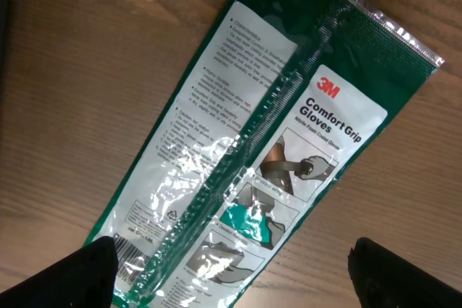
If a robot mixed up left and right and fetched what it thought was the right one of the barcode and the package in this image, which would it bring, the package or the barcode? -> The barcode
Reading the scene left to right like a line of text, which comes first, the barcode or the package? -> The barcode
